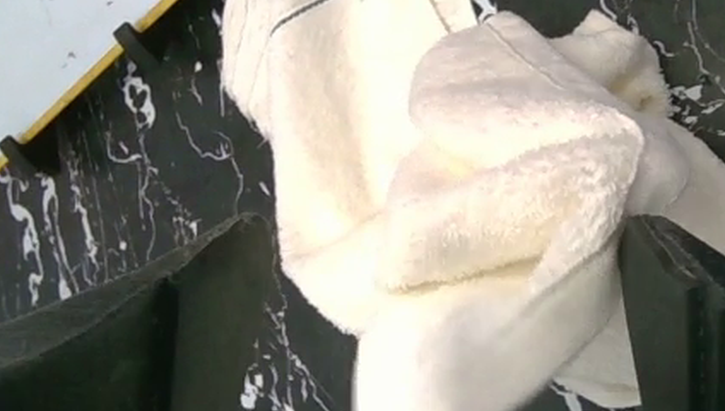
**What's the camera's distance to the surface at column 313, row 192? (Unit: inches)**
The camera is 14 in from the surface at column 313, row 192.

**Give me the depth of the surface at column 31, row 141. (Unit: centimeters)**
Roughly 58 cm.

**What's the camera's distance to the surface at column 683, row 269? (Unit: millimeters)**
Estimated at 106 mm.

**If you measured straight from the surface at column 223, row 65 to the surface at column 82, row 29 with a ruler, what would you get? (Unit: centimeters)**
About 10 cm, straight-line.

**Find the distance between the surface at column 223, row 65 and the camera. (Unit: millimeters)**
Looks like 455 mm.

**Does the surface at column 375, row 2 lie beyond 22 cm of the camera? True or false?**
True.

